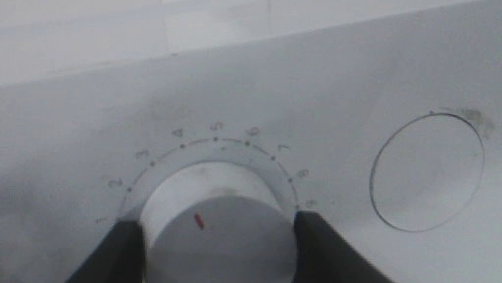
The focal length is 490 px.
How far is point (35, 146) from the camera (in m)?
0.115
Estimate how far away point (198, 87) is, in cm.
11.9
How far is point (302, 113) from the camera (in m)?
0.125
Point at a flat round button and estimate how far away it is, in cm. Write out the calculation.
Pixel: (428, 169)
Opposite edges: (380, 219), (474, 125)
Span in the image = sqrt((474 - 380)^2 + (219 - 125)^2) = 133 px
Physical span: about 3.6 cm
Depth = focal length * physical span / span in the image = 490 * 3.6 / 133 = 13.3 cm
